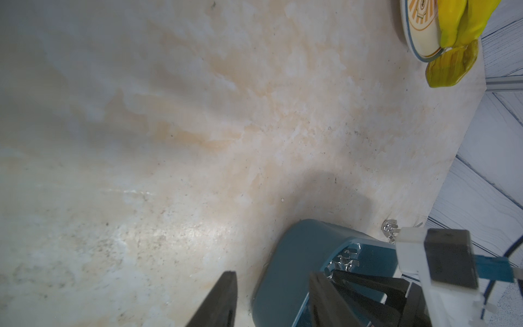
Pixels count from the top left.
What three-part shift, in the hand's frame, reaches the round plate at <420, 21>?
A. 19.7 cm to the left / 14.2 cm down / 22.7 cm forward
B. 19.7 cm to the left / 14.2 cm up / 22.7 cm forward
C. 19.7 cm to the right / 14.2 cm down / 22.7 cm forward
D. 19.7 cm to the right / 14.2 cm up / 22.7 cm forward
D. 19.7 cm to the right / 14.2 cm up / 22.7 cm forward

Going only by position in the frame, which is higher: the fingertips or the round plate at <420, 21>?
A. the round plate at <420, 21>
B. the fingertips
A. the round plate at <420, 21>

